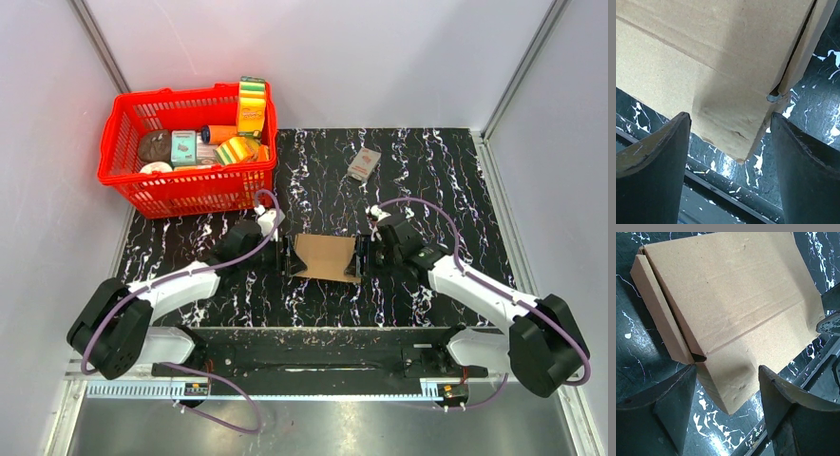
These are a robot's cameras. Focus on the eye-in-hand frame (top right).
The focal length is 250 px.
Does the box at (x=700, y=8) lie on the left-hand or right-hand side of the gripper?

For alignment with the box at (x=700, y=8), the direction of travel is left.

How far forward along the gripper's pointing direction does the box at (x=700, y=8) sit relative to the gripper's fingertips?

Along the tool axis, the box at (x=700, y=8) sits beyond the tool tip by 4.4 centimeters.

